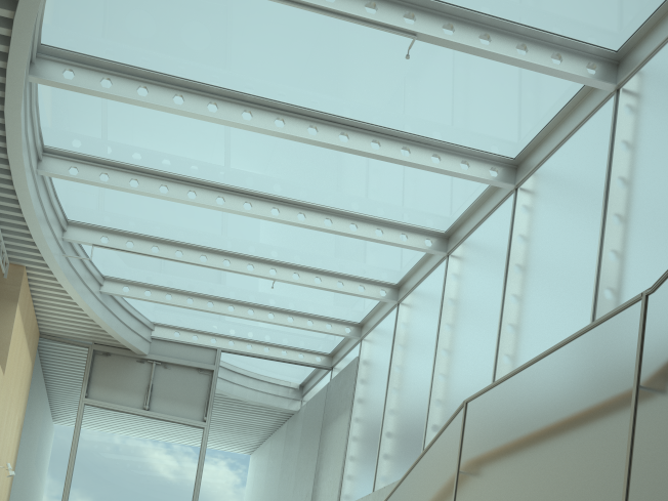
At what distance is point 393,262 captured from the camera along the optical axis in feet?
37.9

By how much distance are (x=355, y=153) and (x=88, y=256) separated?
5.01 m

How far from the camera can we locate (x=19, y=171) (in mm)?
9017

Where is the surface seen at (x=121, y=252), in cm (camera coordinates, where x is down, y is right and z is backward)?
(5, -277, -1208)

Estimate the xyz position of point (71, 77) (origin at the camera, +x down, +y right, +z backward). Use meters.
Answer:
(-1.40, -2.28, -8.57)

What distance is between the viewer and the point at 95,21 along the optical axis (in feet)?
25.7

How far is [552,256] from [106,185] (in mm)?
4724

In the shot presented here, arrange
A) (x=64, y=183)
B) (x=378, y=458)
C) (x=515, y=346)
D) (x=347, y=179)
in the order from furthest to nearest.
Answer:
(x=378, y=458)
(x=64, y=183)
(x=347, y=179)
(x=515, y=346)

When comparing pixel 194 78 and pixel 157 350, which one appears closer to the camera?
pixel 194 78

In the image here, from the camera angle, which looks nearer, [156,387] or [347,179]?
[347,179]

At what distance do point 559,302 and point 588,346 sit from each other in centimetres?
408

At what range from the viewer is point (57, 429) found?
1358 cm

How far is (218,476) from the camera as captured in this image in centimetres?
1394

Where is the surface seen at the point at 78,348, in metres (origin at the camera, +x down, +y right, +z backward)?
(1.50, -4.06, -14.18)

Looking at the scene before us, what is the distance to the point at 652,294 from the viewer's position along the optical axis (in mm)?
3125

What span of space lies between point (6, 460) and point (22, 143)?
5.38 meters

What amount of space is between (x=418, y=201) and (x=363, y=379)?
12.4ft

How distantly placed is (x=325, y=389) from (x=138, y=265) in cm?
414

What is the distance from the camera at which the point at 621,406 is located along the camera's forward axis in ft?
10.1

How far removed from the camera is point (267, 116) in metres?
8.66

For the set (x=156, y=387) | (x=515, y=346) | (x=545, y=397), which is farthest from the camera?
(x=156, y=387)

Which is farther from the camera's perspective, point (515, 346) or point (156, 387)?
point (156, 387)

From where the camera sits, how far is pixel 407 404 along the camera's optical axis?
34.9ft
